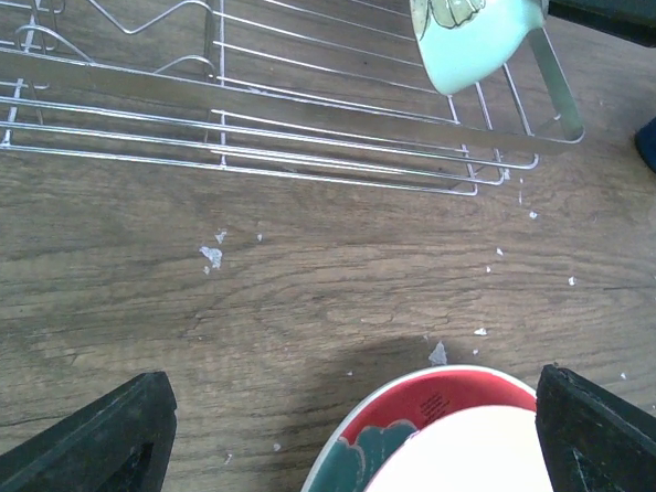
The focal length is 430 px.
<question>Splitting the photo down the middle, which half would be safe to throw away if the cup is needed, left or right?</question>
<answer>left</answer>
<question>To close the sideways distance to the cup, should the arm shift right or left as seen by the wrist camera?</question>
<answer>right</answer>
